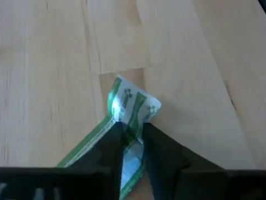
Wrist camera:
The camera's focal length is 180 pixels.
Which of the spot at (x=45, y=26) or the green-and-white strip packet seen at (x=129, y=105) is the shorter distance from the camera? the green-and-white strip packet seen at (x=129, y=105)
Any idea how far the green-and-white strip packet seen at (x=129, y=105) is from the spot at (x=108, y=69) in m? approx. 0.029 m
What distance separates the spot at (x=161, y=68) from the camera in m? approx. 0.114 m
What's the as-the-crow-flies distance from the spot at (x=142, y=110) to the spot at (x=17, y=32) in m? approx. 0.106 m
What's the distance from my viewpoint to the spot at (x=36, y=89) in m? approx. 0.109 m
